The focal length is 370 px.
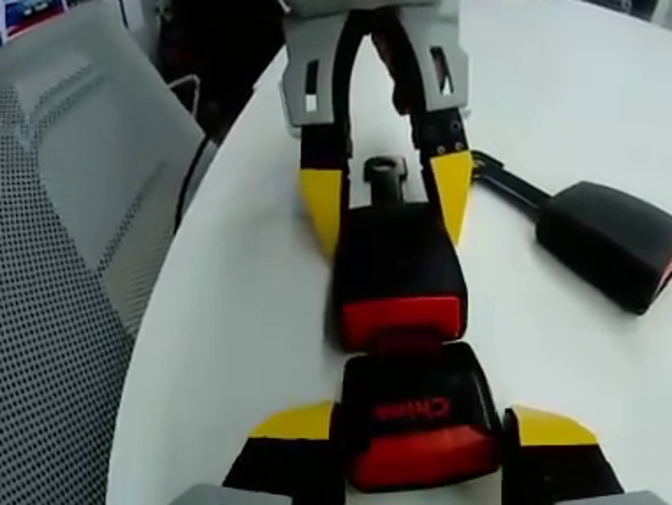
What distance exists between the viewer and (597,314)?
0.461 feet

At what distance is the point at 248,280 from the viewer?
0.675 feet

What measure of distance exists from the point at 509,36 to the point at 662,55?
1.179ft

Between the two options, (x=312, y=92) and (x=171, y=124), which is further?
(x=171, y=124)

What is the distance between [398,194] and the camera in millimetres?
221

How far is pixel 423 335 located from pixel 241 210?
0.556ft

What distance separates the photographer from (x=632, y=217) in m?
0.14

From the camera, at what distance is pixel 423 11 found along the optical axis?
0.520 ft

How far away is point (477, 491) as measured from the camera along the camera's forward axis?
0.10m

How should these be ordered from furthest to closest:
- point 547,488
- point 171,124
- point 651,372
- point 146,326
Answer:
point 171,124
point 146,326
point 651,372
point 547,488

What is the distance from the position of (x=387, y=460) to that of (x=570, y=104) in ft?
1.22

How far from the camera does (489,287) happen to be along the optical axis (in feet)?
0.55

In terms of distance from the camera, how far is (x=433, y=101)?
17.3 cm

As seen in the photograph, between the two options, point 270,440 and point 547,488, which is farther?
point 270,440

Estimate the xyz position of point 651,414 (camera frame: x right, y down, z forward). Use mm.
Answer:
(123, 69, 99)

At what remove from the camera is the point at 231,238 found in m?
0.24

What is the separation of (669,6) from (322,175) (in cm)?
150.3

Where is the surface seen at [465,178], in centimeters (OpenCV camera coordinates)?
(6.5, -3.8, 17.8)

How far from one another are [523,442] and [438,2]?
19.3 cm

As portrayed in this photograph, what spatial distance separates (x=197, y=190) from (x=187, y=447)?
0.695ft

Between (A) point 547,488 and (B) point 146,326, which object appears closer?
(A) point 547,488

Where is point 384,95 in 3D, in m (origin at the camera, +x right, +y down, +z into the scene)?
(0.047, -0.168, 0.373)

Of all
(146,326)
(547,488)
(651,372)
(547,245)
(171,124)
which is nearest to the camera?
(547,488)
